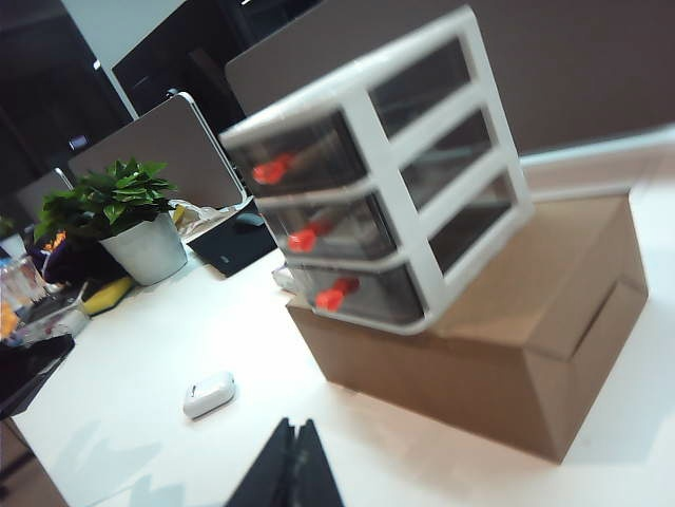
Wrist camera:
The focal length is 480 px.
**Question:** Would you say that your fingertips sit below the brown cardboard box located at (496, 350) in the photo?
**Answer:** Yes.

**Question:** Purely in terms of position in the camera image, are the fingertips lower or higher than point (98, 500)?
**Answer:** In the camera image, the fingertips appear higher than point (98, 500).

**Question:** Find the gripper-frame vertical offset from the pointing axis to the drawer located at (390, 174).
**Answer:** For the arm to point straight at the drawer located at (390, 174), its up/down shift in the gripper frame is 29 millimetres down.

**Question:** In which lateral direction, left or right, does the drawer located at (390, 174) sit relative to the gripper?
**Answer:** From what I can see, right.

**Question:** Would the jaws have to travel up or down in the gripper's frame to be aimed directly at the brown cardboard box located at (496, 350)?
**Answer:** Move down.

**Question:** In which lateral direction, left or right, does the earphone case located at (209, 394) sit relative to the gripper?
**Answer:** From what I can see, left.

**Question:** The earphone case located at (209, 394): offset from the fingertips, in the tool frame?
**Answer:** You'd move 139 millimetres to the left, 313 millimetres down and 291 millimetres forward.

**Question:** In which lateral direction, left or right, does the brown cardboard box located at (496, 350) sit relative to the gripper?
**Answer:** From what I can see, right.

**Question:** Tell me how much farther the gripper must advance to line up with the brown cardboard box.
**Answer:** Looks like 151 millimetres.

